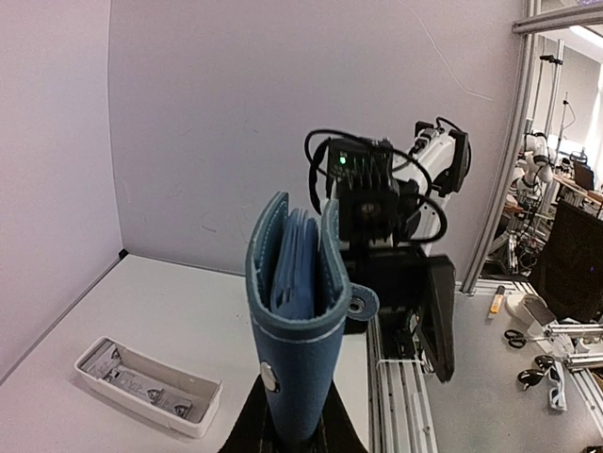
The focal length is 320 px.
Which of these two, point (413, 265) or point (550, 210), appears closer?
point (413, 265)

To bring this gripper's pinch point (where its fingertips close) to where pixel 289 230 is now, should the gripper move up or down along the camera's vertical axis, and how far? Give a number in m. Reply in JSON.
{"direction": "up", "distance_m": 0.050}

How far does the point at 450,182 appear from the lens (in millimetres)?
494

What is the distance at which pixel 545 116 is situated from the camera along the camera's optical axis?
2755 millimetres

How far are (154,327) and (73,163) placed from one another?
17.31 inches

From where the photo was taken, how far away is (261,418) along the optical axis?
68mm

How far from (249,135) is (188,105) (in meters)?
0.174

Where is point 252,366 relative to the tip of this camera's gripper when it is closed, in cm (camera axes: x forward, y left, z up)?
(49.3, 8.0, -23.3)

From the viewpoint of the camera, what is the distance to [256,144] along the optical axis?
29.77 inches

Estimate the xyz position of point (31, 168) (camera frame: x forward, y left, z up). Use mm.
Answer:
(519, 552, 111)

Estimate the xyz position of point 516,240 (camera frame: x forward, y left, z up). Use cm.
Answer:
(229.3, -191.7, -16.4)

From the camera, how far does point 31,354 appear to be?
0.494 metres

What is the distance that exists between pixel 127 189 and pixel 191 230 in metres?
0.232

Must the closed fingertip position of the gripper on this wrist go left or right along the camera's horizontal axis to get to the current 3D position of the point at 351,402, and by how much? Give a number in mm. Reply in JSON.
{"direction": "right", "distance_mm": 109}

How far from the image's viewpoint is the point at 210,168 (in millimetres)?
796

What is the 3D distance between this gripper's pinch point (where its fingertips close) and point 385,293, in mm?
157

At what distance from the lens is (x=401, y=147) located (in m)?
0.711

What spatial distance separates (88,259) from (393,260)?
2.712 ft

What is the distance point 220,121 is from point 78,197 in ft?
1.357

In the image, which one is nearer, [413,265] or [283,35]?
[413,265]

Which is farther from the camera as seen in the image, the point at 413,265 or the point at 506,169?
the point at 506,169

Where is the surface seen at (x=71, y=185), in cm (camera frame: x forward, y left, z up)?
(66.0, 54.5, 8.7)

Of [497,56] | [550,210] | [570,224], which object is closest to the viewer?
[497,56]

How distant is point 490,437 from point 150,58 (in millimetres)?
1117

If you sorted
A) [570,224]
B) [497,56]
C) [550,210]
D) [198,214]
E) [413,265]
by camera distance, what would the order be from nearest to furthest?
1. [413,265]
2. [497,56]
3. [198,214]
4. [570,224]
5. [550,210]

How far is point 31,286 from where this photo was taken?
540 millimetres

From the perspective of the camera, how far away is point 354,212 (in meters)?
0.191
